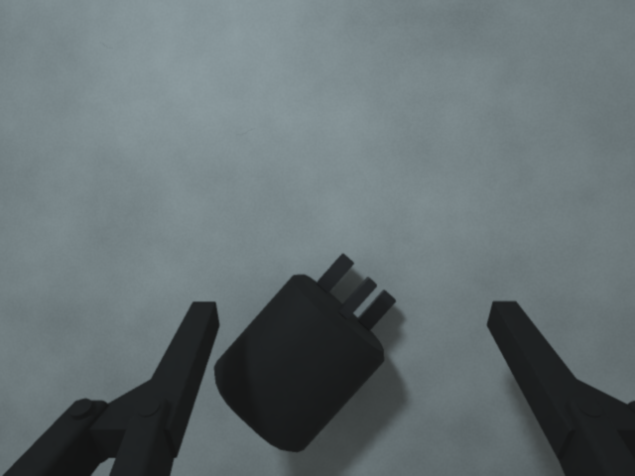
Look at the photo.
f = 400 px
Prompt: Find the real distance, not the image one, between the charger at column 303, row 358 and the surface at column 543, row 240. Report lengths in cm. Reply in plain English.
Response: The distance from the charger at column 303, row 358 to the surface at column 543, row 240 is 11.1 cm.

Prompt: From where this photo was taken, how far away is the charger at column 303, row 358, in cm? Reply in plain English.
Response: Relative to the camera, the charger at column 303, row 358 sits at a depth of 13.2 cm.

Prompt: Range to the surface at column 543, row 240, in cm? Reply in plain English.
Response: The surface at column 543, row 240 has a depth from the camera of 16.7 cm.

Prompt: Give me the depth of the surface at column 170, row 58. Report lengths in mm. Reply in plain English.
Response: The estimated depth of the surface at column 170, row 58 from the camera is 177 mm.

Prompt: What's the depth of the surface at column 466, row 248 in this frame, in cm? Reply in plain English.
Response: Seen from the camera, the surface at column 466, row 248 lies at a depth of 16.9 cm.

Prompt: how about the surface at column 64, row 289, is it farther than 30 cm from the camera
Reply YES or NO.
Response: NO

